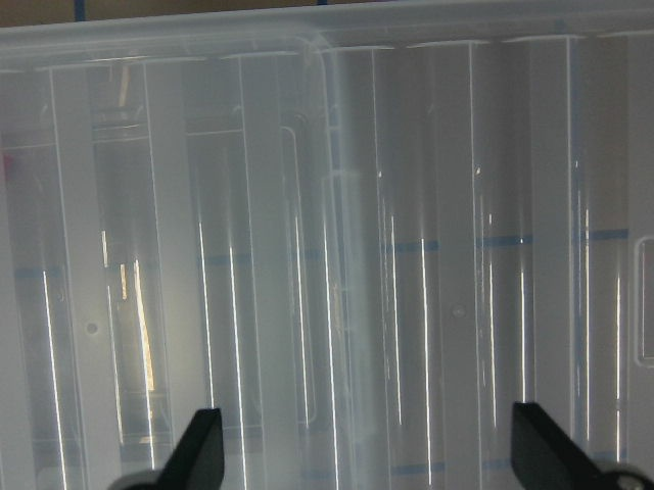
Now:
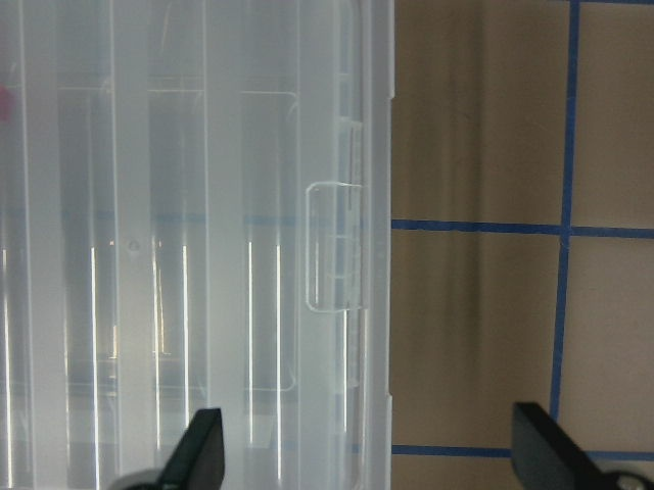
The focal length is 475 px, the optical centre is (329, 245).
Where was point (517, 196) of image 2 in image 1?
[514, 208]
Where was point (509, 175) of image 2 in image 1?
[504, 188]
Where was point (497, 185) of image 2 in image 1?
[493, 199]
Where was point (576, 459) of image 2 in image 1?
on the gripper
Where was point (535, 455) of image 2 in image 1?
on the gripper
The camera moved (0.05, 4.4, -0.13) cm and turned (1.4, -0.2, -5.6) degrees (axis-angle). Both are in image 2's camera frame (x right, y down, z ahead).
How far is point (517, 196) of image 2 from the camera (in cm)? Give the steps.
Same point in image 1: (514, 208)
Lens distortion: small
Corrected for the turn = (514, 208) rotated by (-1.4, 0.2, 5.6) degrees = (518, 238)
Shift in y = 238 - 196 = 42 px
Pixels from centre = 238 - 245 = -7 px
Depth = (focal length · move down - pixels from centre · move ahead) / shift = (475 · 4.4 - (-7) · (-0.13)) / 42 = (2090 - 0.91) / 42 = 2089.09 / 42 = 49.7 cm
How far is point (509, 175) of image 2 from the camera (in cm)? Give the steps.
Same point in image 1: (504, 188)
Lens distortion: small
Corrected for the turn = (504, 188) rotated by (-1.4, 0.2, 5.6) degrees = (510, 217)
Shift in y = 217 - 175 = 42 px
Pixels from centre = 217 - 245 = -28 px
Depth = (focal length · move down - pixels from centre · move ahead) / shift = (475 · 4.4 - (-28) · (-0.13)) / 42 = (2090 - 3.64) / 42 = 2086.36 / 42 = 49.7 cm
